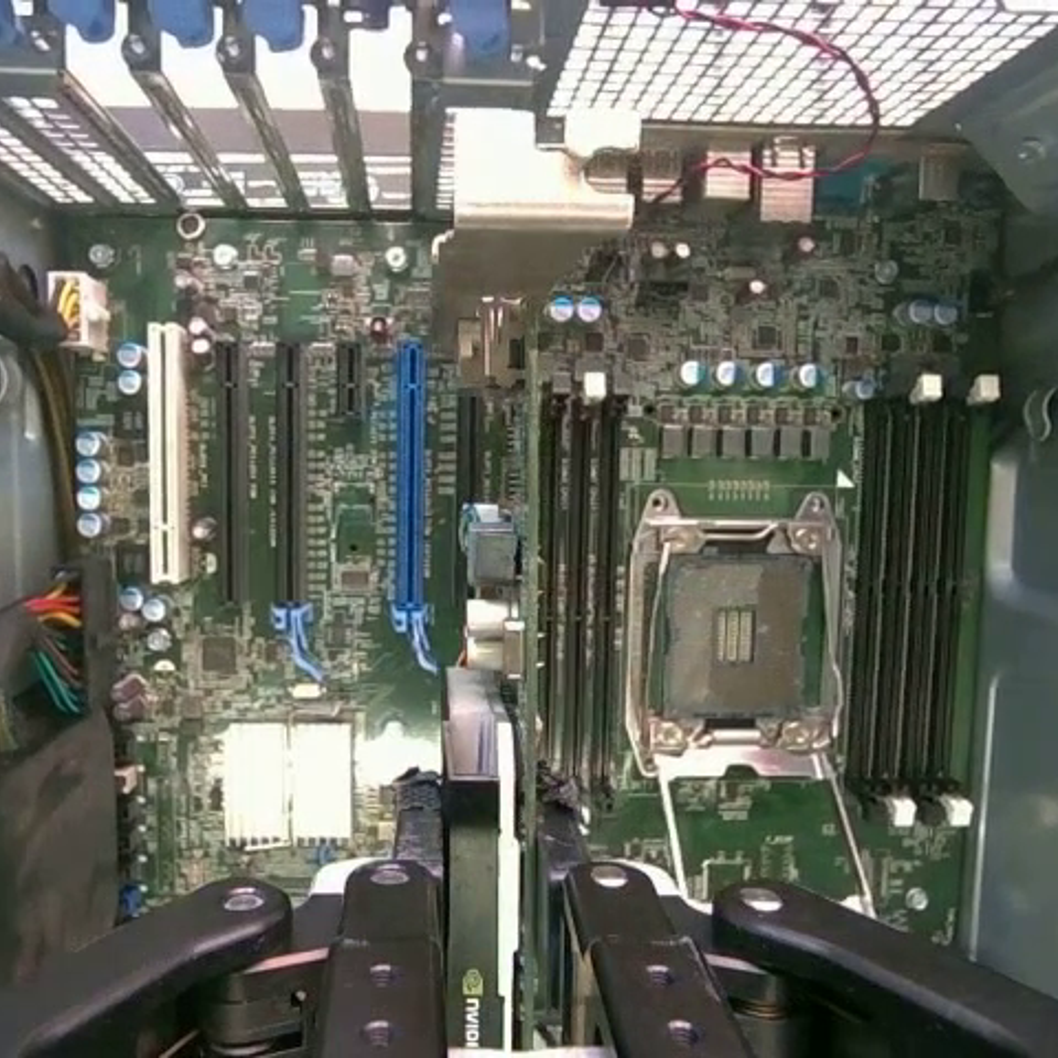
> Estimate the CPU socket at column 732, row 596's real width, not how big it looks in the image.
0.075 m
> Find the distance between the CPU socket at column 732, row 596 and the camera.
0.307 m
